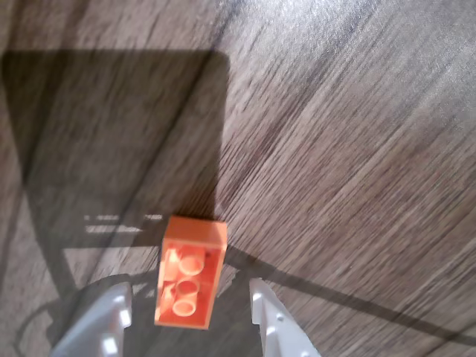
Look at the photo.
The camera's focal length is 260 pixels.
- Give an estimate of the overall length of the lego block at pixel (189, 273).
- 0.03 m
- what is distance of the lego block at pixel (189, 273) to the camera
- 0.07 m
